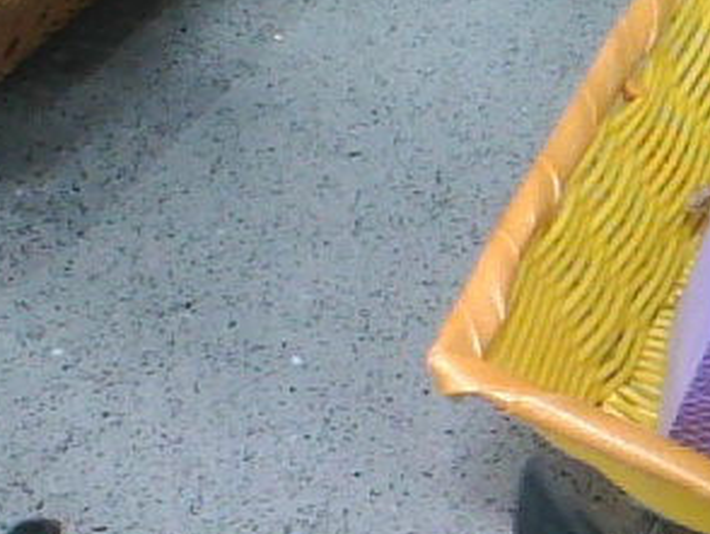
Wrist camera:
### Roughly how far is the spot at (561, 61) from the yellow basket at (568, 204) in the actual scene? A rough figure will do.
16 cm

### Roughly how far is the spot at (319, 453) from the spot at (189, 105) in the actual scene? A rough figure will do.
17 cm

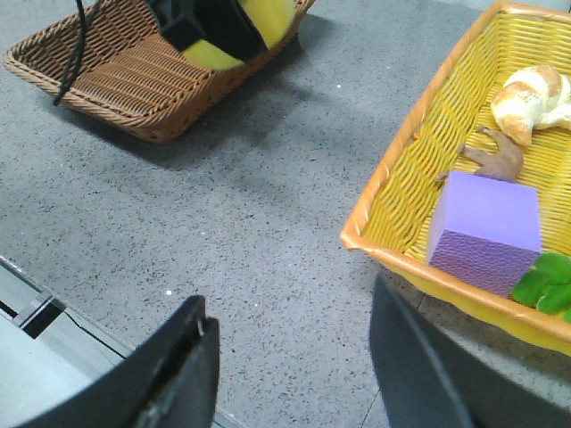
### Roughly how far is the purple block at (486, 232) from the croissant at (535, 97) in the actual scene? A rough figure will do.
20 cm

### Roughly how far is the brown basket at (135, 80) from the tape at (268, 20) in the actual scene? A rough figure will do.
27 cm

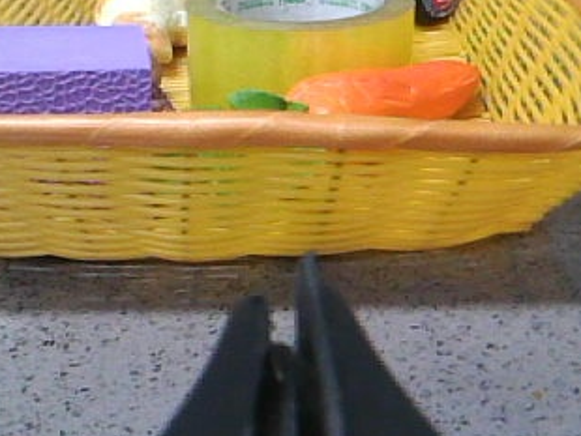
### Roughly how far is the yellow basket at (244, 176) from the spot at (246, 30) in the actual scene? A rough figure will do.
13 cm

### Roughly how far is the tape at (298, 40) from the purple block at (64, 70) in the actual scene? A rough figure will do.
12 cm

